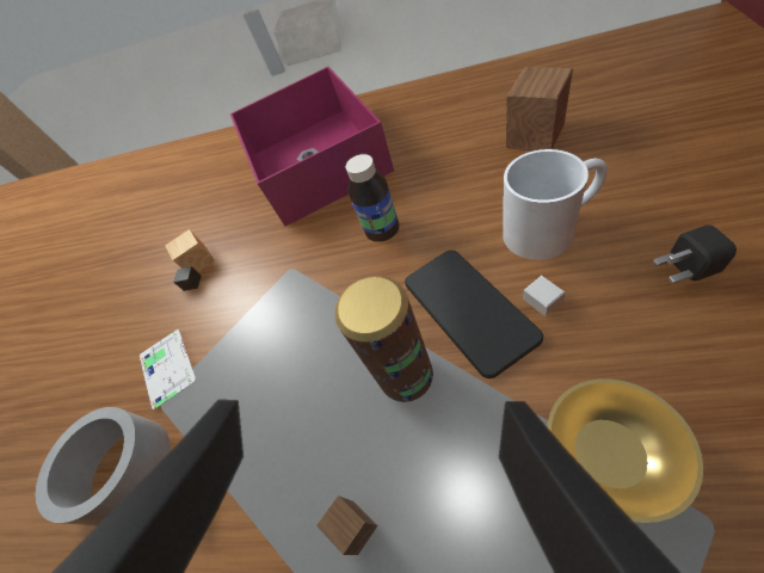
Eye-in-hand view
Operator: What lateral offset do the fingertips have to make up to be aligned with the bowl at 630,447?
A: 19 centimeters right
B: 19 centimeters left
Robot: A
Operator: What lateral offset do the fingertips have to make up to be aligned with the block at 543,295?
A: 16 centimeters left
B: 16 centimeters right
Robot: B
Operator: What lateral offset do the fingertips have to make up to be aligned with the block at 346,527?
A: 2 centimeters right
B: 2 centimeters left
Robot: B
Operator: What lateral offset do the fingertips have to make up to be aligned with the charger at 698,254?
A: 28 centimeters left
B: 28 centimeters right
Robot: B
Operator: What lateral offset do the fingertips have to make up to be aligned with the mug at 547,219?
A: 16 centimeters right
B: 16 centimeters left
Robot: A
Operator: What lateral offset do the fingertips have to make up to be aligned with the phone at 474,314?
A: 10 centimeters right
B: 10 centimeters left
Robot: A
Operator: Give the sideways, vertical and forward/back distances from the fingertips to the point at 260,505.
A: 10 centimeters left; 21 centimeters up; 18 centimeters forward
B: 10 centimeters right; 21 centimeters up; 18 centimeters forward
C: 10 centimeters left; 21 centimeters down; 18 centimeters forward
D: 10 centimeters right; 21 centimeters down; 18 centimeters forward
Robot: C
